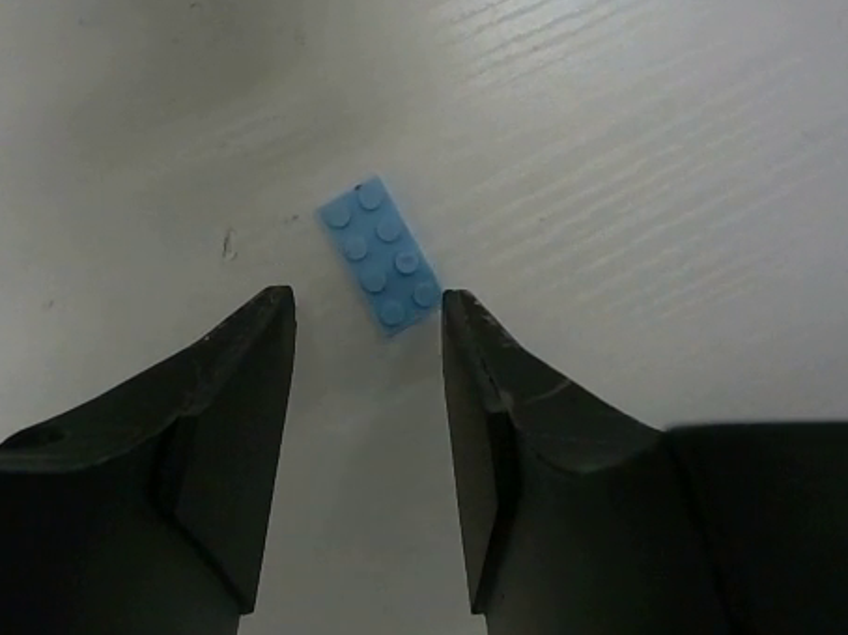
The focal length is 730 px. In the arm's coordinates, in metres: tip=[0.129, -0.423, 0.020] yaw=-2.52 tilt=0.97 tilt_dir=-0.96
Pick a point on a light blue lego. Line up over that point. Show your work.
Light blue lego: at (368, 232)
Going straight down, the gripper lands at: (376, 294)
Offset right in the picture ≈ -0.001 m
Offset up in the picture ≈ 0.013 m
Picture right, in the arm's axes = (cos(yaw), sin(yaw)) = (cos(-2.52), sin(-2.52)) = (-0.813, -0.582)
Picture up, in the arm's axes = (-sin(yaw), cos(yaw)) = (0.582, -0.813)
Move = offset right · picture right + offset up · picture up = -0.001 · (-0.813, -0.582) + 0.013 · (0.582, -0.813) = (0.008, -0.010) m
Target = tip + move = (0.129, -0.423) + (0.008, -0.010) = (0.137, -0.433) m
Distance to move = √(0.008² + (-0.010)²) = 0.013 m
Lined up to begin with (within 0.02 m)? 0.013 < 0.02, so yes
